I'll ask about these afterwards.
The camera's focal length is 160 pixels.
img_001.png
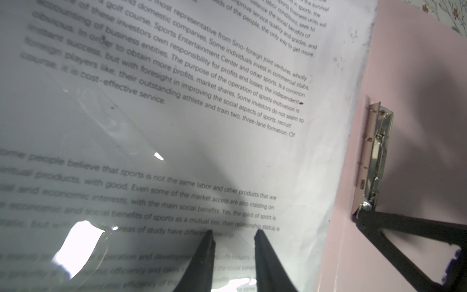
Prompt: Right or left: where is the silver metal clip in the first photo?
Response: Right.

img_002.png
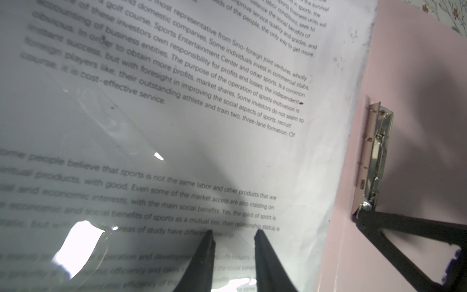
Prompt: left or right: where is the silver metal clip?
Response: Right.

